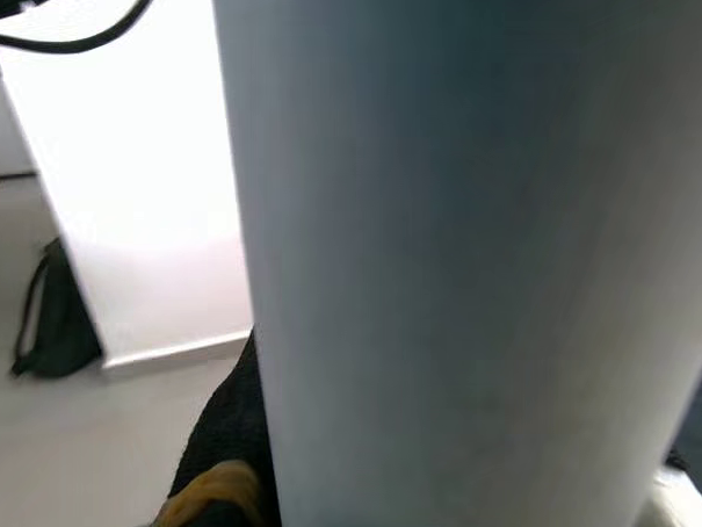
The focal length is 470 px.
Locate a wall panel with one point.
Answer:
[125,197]

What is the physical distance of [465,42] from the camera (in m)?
0.04

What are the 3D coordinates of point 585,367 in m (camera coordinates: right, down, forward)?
(0.026, 0.011, 0.051)

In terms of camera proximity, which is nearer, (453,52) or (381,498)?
(453,52)

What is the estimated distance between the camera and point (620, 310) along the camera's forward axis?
0.05 metres

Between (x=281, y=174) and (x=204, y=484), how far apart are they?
4.3 centimetres

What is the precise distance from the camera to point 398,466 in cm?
5.9

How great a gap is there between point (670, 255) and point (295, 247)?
0.127ft

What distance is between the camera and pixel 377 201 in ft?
0.15

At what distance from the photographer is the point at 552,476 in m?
0.06

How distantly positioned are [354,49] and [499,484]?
5.3 centimetres

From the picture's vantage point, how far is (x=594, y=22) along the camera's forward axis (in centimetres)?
4.0

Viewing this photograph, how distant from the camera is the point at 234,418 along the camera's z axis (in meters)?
0.07

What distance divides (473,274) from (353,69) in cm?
2.3

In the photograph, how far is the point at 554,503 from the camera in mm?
61

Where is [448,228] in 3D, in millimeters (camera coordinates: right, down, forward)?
(10, -3, 46)
